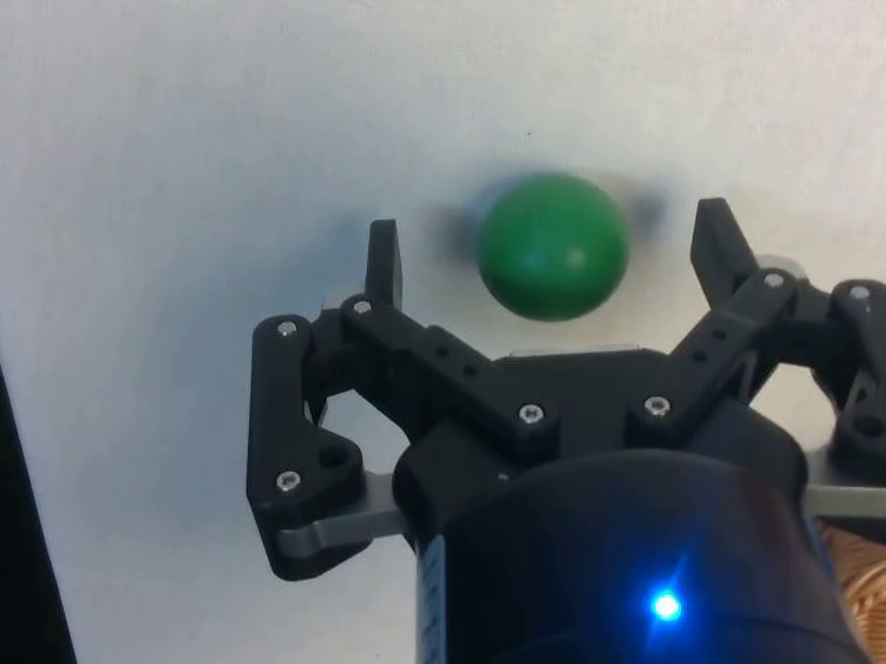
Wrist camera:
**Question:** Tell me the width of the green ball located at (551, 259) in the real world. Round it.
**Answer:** 4 cm

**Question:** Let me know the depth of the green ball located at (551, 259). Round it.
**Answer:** 23 cm

